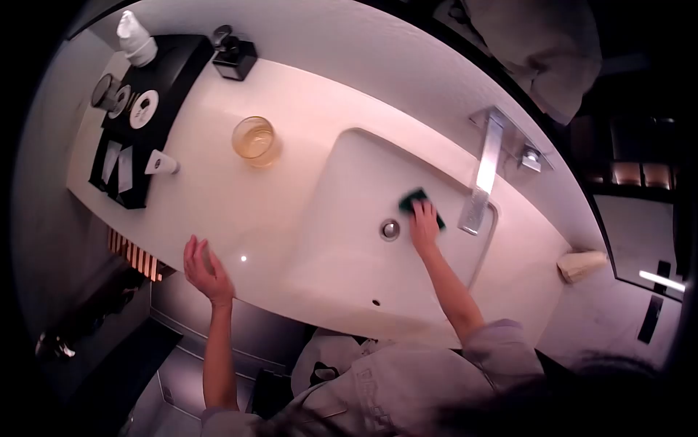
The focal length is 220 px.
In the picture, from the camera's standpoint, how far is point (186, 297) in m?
1.156

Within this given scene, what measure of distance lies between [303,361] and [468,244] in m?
0.520

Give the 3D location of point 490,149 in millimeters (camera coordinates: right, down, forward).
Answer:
(227, -123, 295)

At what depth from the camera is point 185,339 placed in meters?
1.175

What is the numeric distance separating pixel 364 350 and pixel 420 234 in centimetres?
30.8

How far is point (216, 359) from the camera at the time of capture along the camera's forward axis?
11.76 inches

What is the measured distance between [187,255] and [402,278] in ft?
1.766

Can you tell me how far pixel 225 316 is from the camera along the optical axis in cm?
36.0

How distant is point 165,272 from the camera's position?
0.690 m

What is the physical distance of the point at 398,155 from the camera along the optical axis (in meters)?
0.542

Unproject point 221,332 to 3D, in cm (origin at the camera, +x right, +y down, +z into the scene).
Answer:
(-24.3, 20.1, 33.5)

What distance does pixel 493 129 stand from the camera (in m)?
0.291

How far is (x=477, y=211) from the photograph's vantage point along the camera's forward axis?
0.298m

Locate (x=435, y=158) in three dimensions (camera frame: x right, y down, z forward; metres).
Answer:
(0.183, -0.146, 0.445)

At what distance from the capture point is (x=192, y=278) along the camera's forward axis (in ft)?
1.166
